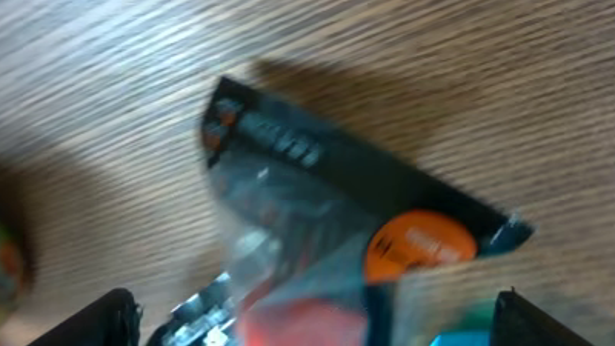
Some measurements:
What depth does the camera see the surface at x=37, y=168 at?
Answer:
About 16.1cm
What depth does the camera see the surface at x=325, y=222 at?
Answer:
About 10.1cm
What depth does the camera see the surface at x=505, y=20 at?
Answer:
About 10.9cm
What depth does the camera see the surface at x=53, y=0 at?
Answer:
About 13.4cm
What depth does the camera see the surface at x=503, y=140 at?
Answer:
About 12.1cm
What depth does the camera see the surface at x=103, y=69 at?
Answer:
About 13.9cm
